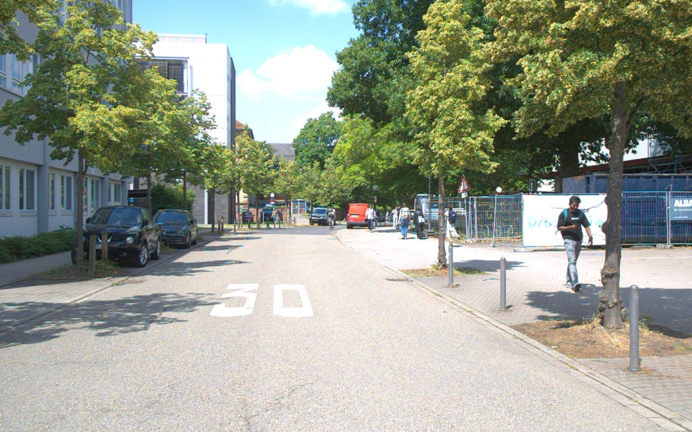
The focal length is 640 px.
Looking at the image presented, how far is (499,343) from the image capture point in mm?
7512

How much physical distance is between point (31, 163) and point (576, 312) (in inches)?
854

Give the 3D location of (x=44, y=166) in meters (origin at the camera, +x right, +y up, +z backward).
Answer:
(-11.99, 1.88, -25.49)

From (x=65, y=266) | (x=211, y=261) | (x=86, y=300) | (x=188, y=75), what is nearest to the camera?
(x=86, y=300)

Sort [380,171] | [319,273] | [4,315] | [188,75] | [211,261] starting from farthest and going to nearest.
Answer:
[188,75] → [380,171] → [211,261] → [319,273] → [4,315]

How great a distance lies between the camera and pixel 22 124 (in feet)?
48.3

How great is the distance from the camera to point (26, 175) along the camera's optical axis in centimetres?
2459

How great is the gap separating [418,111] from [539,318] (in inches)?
283

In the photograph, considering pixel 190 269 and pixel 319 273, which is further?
pixel 190 269

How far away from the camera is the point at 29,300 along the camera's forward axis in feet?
36.4

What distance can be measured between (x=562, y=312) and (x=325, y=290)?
4456 mm

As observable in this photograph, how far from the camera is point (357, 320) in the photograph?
8871 mm

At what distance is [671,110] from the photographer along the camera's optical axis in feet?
26.9

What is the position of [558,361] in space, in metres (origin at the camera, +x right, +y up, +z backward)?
(2.24, -1.46, -6.70)

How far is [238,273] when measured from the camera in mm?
15254

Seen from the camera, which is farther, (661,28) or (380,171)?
(380,171)

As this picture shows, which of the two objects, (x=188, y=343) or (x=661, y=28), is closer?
(x=661, y=28)

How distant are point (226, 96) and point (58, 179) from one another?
37441 mm

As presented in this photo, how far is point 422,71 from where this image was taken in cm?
1516

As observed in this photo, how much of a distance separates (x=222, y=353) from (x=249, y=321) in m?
1.83

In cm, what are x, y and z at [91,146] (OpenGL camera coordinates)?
(-544, 141, -1370)

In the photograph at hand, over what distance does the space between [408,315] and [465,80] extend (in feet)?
24.5

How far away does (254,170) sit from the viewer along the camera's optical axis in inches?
1812
